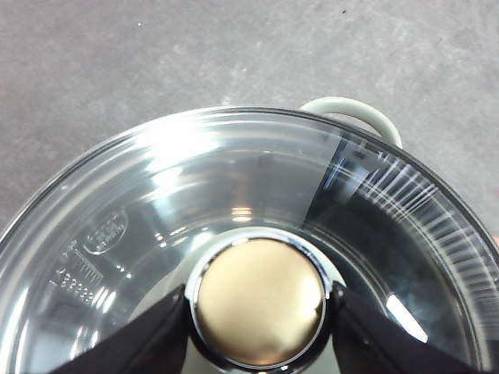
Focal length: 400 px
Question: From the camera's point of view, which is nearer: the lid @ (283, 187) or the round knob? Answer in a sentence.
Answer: Depth-wise, of the lid @ (283, 187) and the round knob, the nearer is the round knob.

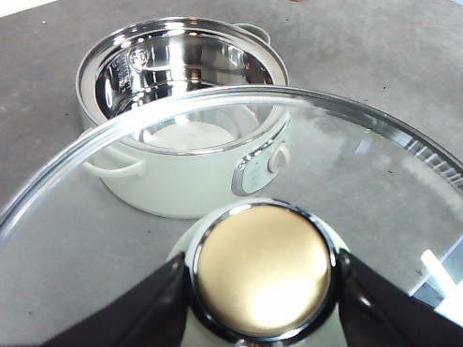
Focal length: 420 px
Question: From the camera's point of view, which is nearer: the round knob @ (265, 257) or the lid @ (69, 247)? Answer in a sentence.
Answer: Depth-wise, of the round knob @ (265, 257) and the lid @ (69, 247), the nearer is the round knob.

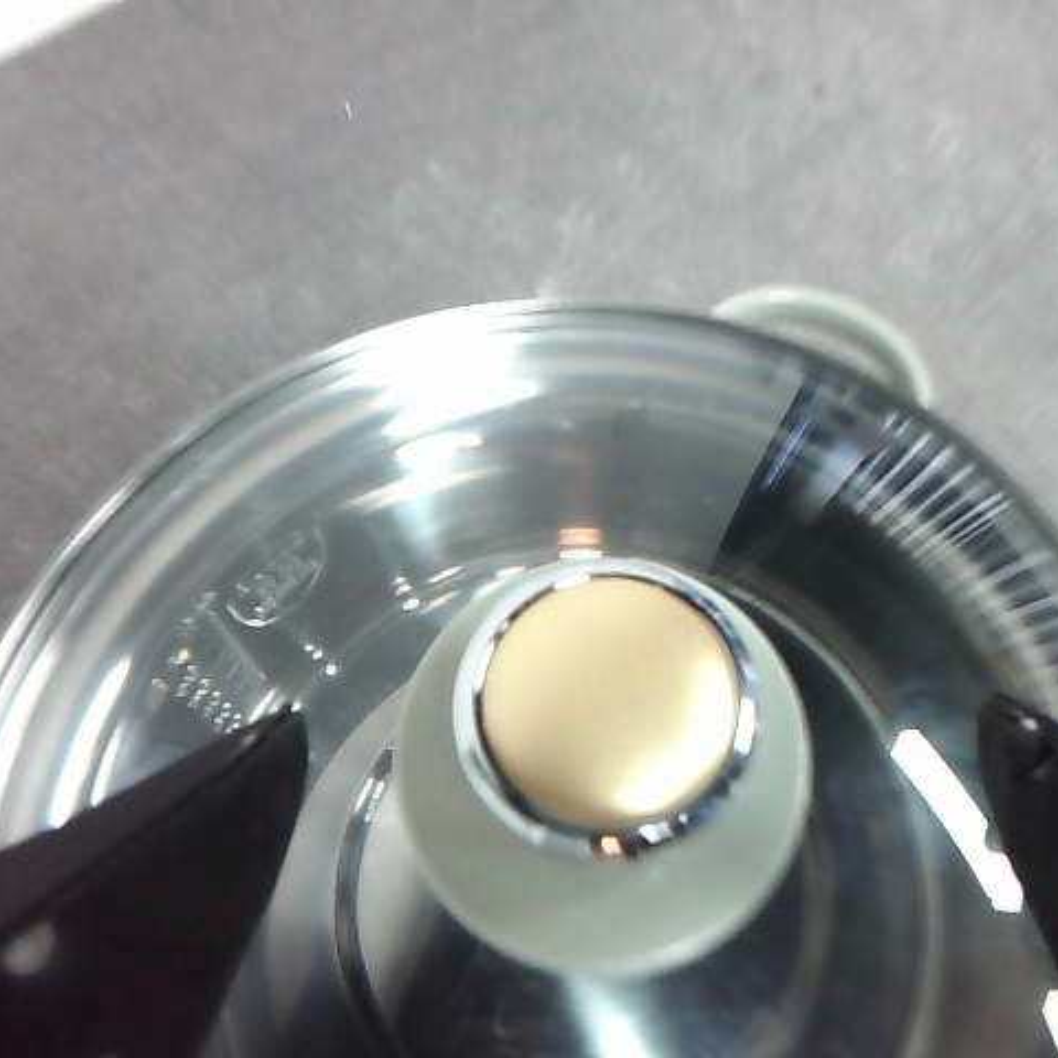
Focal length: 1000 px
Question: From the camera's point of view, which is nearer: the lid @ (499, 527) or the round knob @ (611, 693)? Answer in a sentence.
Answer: Depth-wise, of the lid @ (499, 527) and the round knob @ (611, 693), the nearer is the round knob.

